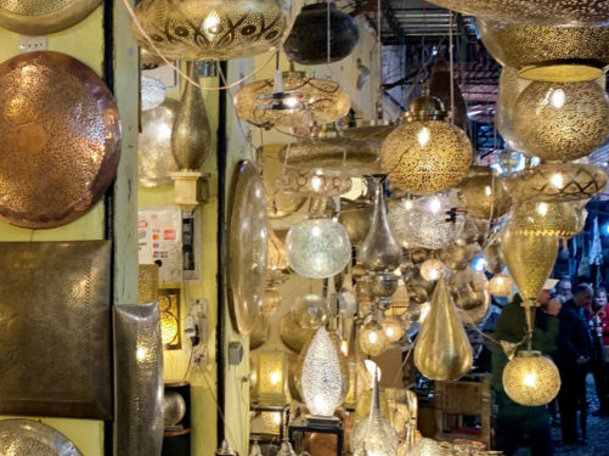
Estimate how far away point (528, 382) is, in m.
5.027
